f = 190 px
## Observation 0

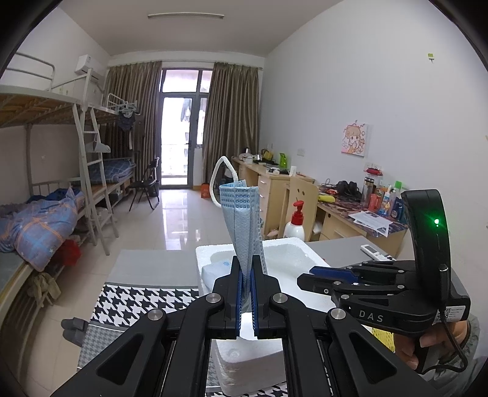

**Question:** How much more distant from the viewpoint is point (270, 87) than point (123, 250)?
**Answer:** 99.9 inches

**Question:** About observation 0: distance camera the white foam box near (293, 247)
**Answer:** 11.6 inches

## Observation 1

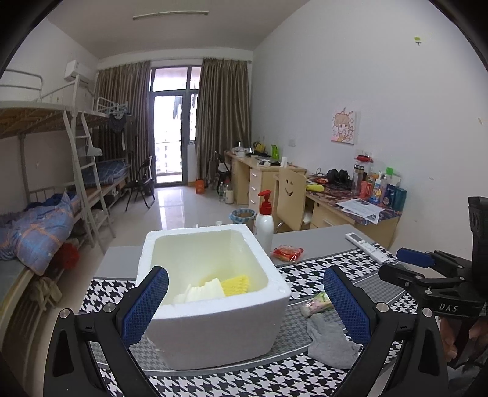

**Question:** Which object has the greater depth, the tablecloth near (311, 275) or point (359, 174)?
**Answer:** point (359, 174)

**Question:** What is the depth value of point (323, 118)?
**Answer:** 64.7 inches

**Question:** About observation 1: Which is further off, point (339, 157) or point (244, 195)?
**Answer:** point (244, 195)

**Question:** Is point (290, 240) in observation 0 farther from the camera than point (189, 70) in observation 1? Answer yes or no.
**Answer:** no

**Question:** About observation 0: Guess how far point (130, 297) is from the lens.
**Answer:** 12.7 inches

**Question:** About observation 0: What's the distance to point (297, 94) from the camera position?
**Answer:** 87.4 inches

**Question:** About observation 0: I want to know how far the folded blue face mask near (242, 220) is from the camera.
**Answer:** 3.9 inches

